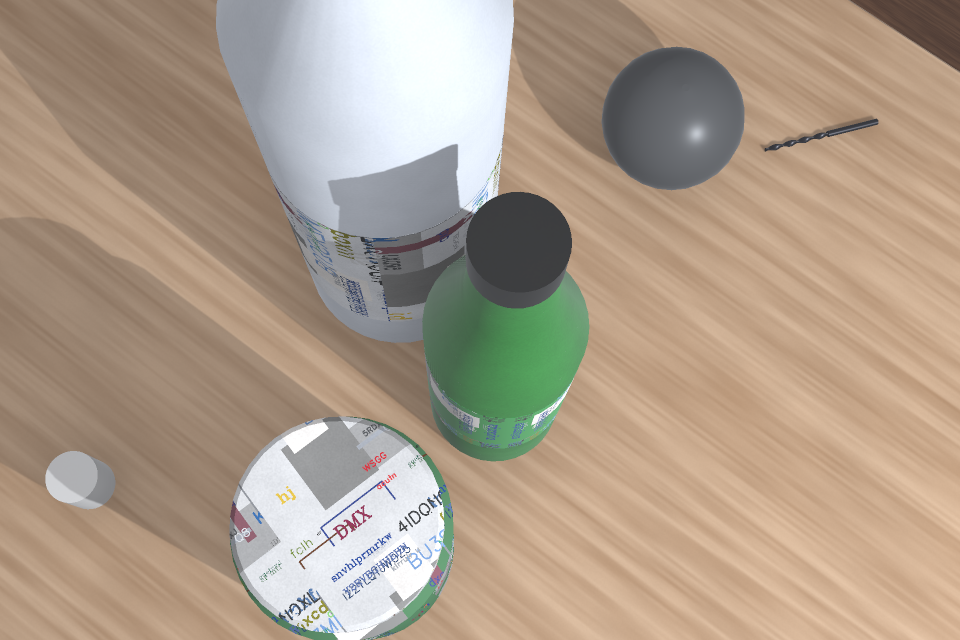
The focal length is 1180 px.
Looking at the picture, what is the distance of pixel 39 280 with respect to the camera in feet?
1.862

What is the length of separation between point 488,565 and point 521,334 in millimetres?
195

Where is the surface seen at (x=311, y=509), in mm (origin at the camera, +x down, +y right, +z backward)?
(67, -60, -419)

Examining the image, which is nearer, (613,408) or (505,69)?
(505,69)

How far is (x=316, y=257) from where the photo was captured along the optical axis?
469 millimetres

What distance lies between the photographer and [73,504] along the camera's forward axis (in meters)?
0.520

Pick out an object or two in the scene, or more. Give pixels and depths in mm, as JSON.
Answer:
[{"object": "cap", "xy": [80, 480], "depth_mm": 516}, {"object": "bottle", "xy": [505, 330], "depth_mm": 371}]

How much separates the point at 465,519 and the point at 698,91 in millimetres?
220

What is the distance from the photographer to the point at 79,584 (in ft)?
1.745

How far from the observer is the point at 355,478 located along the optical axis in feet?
1.385

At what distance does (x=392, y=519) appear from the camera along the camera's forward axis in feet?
1.373

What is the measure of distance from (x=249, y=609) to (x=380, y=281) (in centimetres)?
17.2

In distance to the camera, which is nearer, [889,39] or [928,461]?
[928,461]

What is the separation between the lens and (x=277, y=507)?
0.419 metres

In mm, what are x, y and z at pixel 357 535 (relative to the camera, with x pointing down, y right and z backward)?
(76, -43, -417)

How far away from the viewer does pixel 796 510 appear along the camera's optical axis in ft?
1.793

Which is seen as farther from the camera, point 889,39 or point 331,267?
point 889,39

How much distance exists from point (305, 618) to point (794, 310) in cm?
28.8
